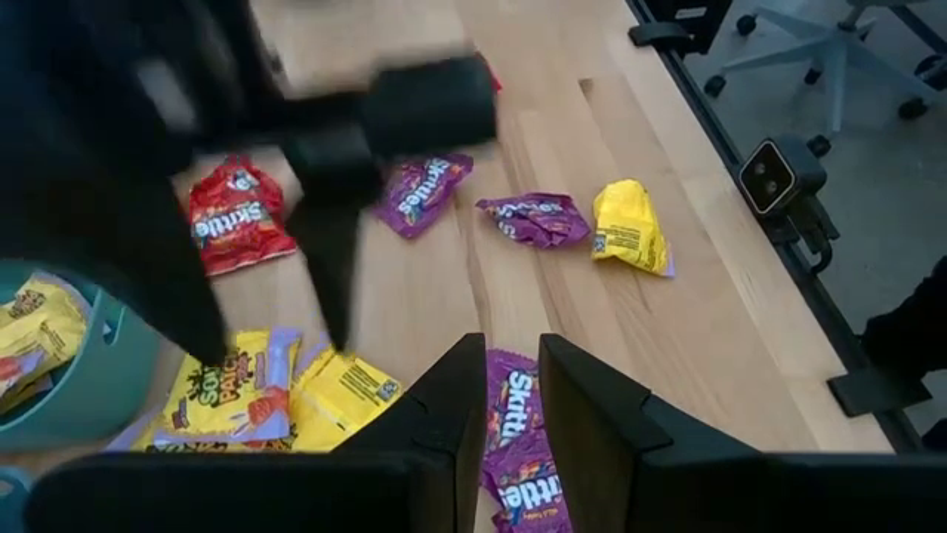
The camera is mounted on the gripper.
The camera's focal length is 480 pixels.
If the yellow candy packet at (629,237) were slid straight toward the yellow Sour Patch packet at (344,393), would it move left or right across the image?
Answer: Left
With the origin at the yellow candy packet at (629,237) and x increasing to the left in the image, is the yellow Sour Patch packet at (344,393)'s x coordinate negative or positive?
Answer: Positive
